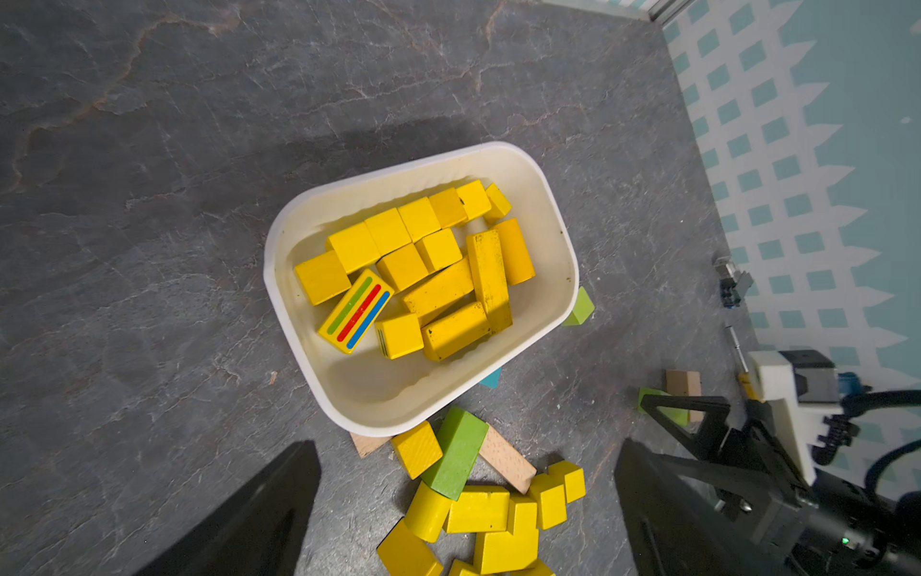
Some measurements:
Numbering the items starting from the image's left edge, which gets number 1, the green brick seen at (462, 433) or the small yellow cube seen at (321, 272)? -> the small yellow cube
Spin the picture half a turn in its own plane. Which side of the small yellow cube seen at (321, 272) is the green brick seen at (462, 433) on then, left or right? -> left
